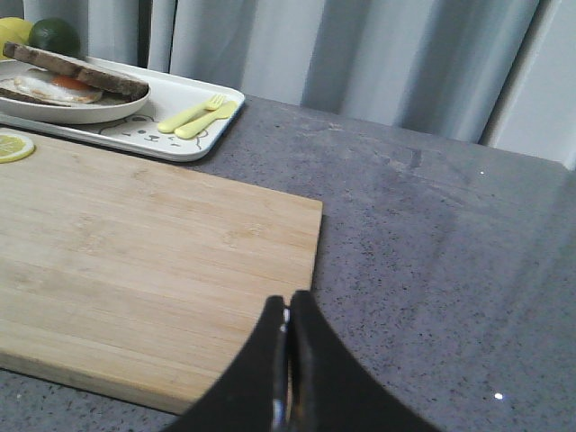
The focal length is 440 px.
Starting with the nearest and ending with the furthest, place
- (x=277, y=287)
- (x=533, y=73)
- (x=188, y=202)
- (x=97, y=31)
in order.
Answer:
(x=277, y=287) → (x=188, y=202) → (x=533, y=73) → (x=97, y=31)

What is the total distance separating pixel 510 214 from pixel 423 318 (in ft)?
0.84

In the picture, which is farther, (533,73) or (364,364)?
(533,73)

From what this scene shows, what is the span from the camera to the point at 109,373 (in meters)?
0.23

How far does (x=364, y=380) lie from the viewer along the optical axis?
0.241ft

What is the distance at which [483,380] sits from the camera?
29.6 cm

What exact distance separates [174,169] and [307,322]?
361 millimetres

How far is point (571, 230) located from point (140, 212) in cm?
47.5

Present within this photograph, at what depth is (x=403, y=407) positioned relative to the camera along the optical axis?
65mm

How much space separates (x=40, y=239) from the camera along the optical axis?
0.31 metres

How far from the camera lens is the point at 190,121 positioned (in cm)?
58.1

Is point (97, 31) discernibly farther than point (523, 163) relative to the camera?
Yes

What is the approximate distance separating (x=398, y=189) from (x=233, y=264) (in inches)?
10.75

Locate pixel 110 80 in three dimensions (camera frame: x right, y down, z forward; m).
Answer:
(-0.200, -0.143, 0.509)

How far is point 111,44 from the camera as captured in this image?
0.74m

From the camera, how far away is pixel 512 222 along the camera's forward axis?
506mm

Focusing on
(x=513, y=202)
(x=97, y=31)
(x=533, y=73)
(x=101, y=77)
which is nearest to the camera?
(x=101, y=77)

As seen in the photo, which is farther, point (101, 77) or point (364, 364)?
point (101, 77)

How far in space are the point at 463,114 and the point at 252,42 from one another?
0.37m

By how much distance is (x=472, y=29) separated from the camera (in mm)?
695

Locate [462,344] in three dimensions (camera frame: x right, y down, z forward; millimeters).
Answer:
(127, 100, 321)

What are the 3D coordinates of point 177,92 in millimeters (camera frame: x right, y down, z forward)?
(-162, -171, 670)

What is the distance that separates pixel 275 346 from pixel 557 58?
2.398 feet
